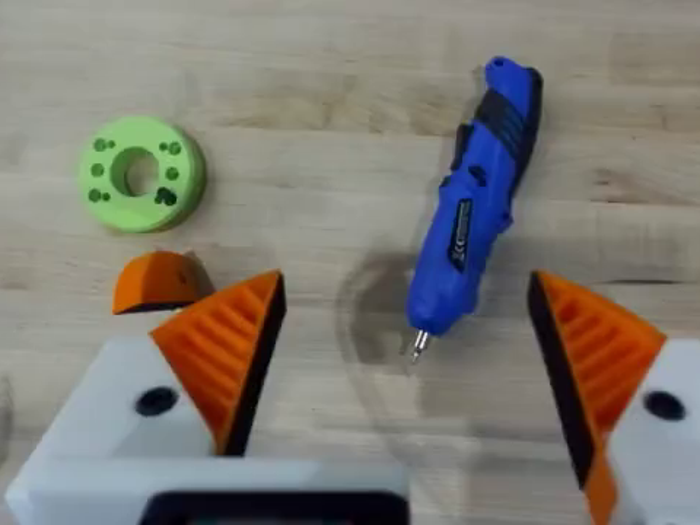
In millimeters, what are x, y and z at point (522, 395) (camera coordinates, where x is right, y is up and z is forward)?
(129, -100, 390)

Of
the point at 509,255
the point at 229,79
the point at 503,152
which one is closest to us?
the point at 503,152

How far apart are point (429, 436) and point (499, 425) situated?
0.174 feet

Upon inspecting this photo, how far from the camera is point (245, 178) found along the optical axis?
0.425 meters

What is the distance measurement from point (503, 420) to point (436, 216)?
16.1 cm

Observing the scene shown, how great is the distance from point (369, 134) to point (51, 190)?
0.256 metres

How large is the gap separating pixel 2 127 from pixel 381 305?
33.6cm

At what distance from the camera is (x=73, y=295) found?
43.8 centimetres

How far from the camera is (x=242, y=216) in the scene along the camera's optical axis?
42.4 centimetres

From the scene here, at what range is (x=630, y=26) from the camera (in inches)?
15.37

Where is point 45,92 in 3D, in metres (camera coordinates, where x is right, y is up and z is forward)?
(-0.242, 0.137, 0.449)

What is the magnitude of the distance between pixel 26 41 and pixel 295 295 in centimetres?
30.1

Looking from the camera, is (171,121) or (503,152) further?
(171,121)

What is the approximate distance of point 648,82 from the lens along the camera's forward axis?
387 mm

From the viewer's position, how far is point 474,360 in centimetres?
39.6

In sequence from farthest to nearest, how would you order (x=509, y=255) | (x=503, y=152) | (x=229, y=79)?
(x=229, y=79), (x=509, y=255), (x=503, y=152)

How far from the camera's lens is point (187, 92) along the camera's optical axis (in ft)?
1.423

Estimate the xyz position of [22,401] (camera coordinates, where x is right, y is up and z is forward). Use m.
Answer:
(-0.253, -0.108, 0.441)

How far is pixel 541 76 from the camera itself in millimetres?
371

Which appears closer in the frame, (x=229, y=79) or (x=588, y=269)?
(x=588, y=269)

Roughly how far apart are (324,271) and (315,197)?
0.058 meters

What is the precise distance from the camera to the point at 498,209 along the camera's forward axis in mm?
362
